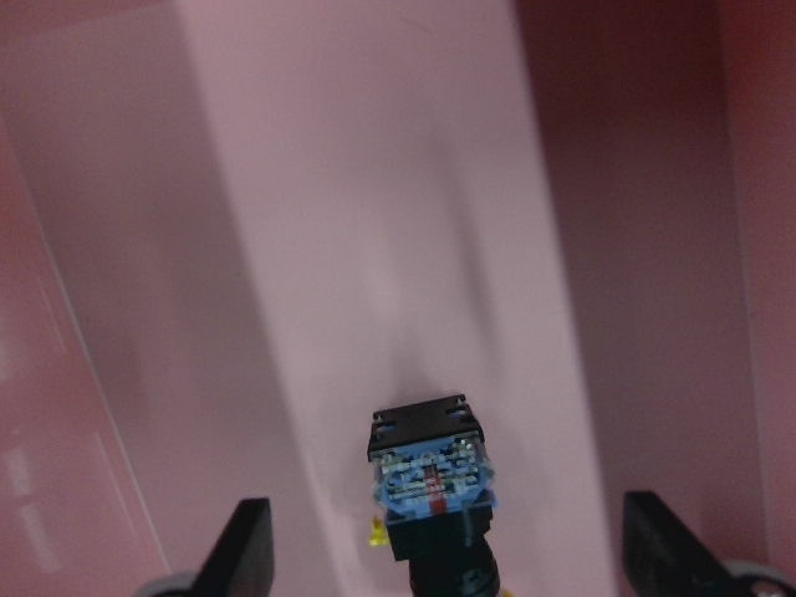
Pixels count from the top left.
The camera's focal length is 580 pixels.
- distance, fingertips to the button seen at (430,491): 0.8 cm
